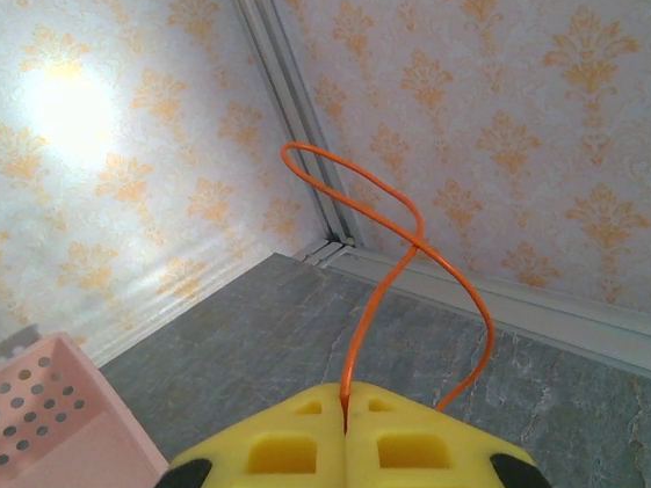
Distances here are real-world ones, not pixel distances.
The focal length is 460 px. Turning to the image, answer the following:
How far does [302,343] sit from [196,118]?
0.277 meters

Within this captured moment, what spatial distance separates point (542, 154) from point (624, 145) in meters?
0.060

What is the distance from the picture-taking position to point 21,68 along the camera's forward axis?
0.407 m

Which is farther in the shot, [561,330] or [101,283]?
[101,283]

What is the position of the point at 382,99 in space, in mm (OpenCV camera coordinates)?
(57, -145, 448)

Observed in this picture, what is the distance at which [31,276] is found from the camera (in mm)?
436

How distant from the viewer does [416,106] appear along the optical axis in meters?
0.418

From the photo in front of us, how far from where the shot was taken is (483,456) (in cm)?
6.3

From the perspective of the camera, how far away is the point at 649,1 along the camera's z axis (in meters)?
0.242

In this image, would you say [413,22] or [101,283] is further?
[101,283]

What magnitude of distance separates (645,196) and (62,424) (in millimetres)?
476

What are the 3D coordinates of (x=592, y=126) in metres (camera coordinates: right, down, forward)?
(0.185, -0.081, 0.302)

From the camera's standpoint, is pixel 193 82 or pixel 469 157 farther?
pixel 193 82

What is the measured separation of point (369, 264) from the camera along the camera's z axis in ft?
1.678

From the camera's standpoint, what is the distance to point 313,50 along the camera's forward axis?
486 mm

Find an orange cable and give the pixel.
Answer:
(417,239)

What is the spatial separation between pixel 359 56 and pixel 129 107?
0.775 feet

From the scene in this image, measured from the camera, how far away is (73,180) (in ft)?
1.455
